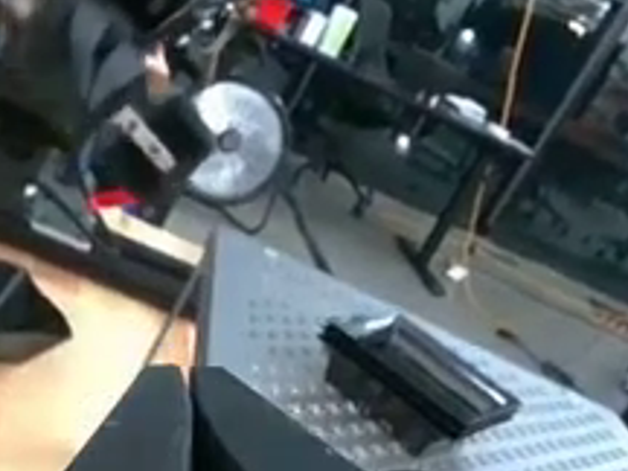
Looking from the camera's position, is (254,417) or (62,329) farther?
(62,329)

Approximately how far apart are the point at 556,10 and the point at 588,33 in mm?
206

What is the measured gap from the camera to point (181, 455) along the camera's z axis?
0.267 feet

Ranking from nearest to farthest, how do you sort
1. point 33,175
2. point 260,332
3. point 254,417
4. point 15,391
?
1. point 254,417
2. point 260,332
3. point 15,391
4. point 33,175

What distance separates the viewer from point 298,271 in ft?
1.518

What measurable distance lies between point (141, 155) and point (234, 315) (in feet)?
0.734

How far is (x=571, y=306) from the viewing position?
16.821 feet

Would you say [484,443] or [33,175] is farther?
[33,175]

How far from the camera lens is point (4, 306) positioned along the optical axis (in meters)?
0.568

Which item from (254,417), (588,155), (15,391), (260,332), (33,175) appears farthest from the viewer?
(588,155)

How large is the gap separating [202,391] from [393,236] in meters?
4.763

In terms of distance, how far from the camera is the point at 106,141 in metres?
0.564

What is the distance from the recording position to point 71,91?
0.519 metres

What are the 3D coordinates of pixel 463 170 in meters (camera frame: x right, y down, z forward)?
(0.686, -0.311, 4.799)

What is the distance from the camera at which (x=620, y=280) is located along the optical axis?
17.921ft

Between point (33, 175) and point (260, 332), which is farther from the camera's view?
point (33, 175)

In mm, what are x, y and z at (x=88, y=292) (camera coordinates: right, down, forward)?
(-170, 43, 695)

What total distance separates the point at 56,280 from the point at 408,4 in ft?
14.102

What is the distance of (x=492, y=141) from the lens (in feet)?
15.274

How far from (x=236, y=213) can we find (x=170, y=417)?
12.025 feet

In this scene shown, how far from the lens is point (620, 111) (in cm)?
516.7

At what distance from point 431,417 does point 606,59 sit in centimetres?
497.9

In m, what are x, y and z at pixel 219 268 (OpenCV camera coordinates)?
(-0.042, 0.014, 0.409)
